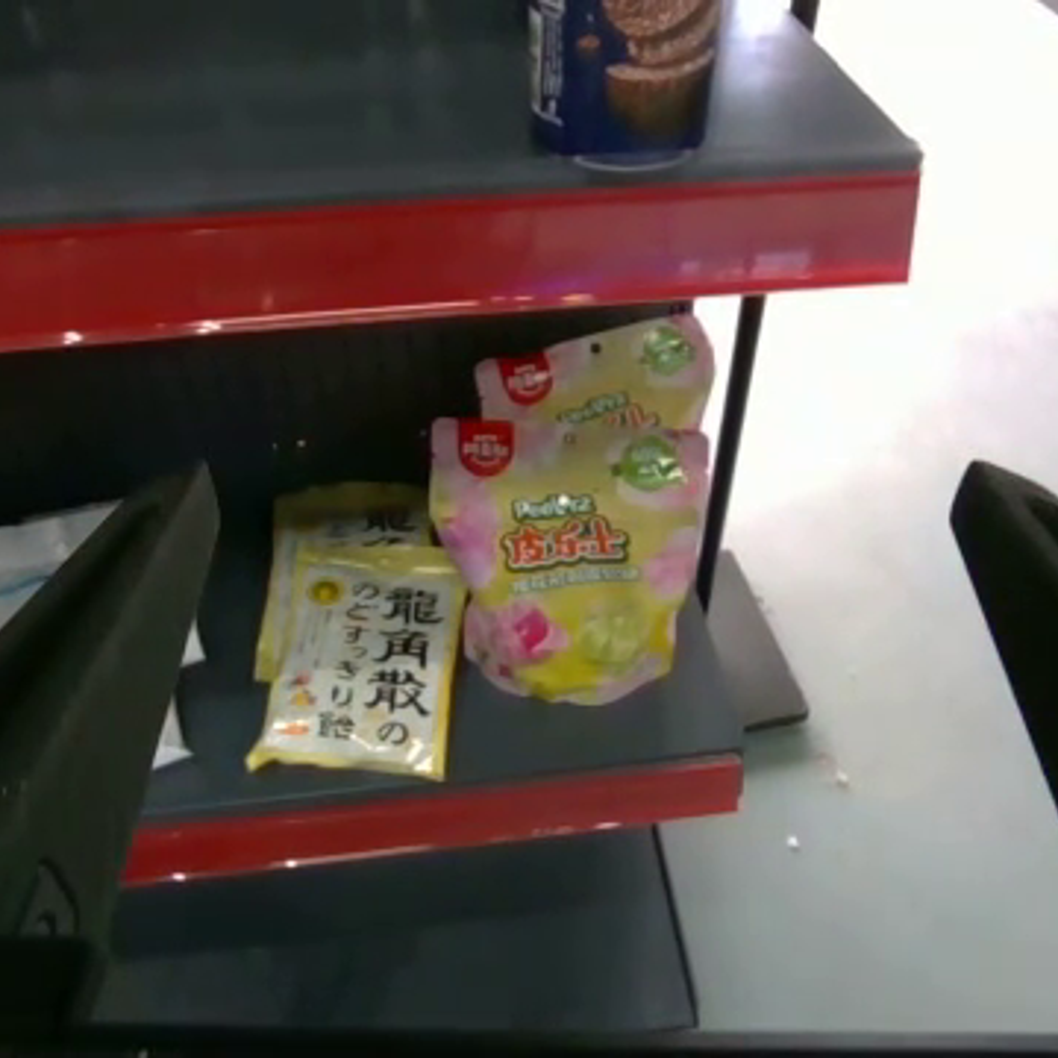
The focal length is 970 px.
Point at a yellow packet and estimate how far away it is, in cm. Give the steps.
Position in the image: (362, 689)
Opposite edges: (289, 652), (450, 670)
Apparent span = √((450 − 289)² + (670 − 652)²) = 162 px
Actual span ≈ 11.7 cm
Depth = focal length × actual span ÷ apparent span = 970 × 11.7 ÷ 162 = 70.1 cm
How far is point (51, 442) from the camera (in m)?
0.803
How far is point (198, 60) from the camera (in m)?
0.438
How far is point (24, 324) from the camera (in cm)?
33.3
